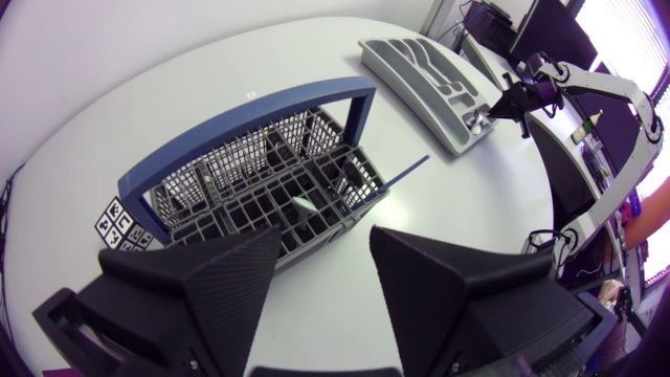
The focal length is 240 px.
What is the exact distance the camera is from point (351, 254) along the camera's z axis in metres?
0.32

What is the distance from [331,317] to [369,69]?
542 mm

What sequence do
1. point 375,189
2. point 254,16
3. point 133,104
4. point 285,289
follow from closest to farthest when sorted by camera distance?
point 375,189, point 285,289, point 133,104, point 254,16

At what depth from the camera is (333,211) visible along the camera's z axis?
221mm

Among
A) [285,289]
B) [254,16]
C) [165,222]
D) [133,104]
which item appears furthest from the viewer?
[254,16]

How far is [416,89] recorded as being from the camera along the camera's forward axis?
53.3 centimetres

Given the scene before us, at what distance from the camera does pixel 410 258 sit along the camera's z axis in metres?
0.07

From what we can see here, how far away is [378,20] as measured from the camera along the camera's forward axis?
2.980 ft

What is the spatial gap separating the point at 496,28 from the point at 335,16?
90.0cm

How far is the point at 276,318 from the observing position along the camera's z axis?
0.26 m

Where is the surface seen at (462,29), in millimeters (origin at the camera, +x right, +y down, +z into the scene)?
(806, -828, 1043)

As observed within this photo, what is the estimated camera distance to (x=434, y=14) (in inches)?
28.06

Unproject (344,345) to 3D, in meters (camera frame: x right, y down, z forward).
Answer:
(0.026, 0.229, 0.251)

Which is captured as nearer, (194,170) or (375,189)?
(194,170)

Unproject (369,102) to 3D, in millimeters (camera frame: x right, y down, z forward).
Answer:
(39, -60, 200)

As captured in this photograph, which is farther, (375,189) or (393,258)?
(375,189)

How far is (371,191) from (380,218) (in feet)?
0.42

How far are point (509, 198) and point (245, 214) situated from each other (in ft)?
1.81

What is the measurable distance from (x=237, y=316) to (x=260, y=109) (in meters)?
0.11

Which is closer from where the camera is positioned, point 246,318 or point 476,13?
point 246,318

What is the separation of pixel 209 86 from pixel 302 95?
0.39m

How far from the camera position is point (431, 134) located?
47.4 centimetres

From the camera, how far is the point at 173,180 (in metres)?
0.21
